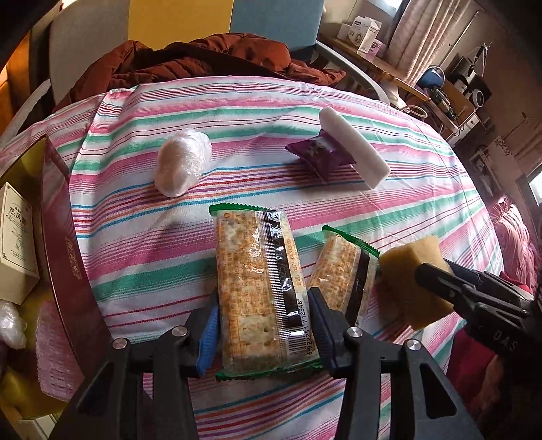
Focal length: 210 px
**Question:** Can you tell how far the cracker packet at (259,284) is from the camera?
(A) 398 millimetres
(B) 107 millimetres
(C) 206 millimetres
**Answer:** B

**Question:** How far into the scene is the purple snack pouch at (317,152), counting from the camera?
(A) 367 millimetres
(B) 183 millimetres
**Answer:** B

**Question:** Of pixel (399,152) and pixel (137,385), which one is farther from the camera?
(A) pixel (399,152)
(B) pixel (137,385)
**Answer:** A

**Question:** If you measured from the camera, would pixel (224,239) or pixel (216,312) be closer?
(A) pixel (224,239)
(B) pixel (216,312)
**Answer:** B

